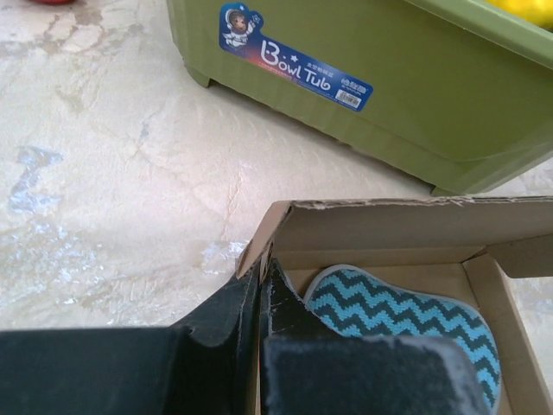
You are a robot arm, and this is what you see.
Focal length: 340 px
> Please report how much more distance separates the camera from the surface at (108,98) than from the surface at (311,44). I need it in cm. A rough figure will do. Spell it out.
Seven centimetres.
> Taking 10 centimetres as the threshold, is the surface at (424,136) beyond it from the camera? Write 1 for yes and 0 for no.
1
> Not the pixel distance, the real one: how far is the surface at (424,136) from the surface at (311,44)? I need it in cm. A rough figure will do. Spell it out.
Eleven centimetres.
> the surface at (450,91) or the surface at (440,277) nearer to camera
The surface at (450,91).
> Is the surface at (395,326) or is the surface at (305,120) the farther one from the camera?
The surface at (305,120).
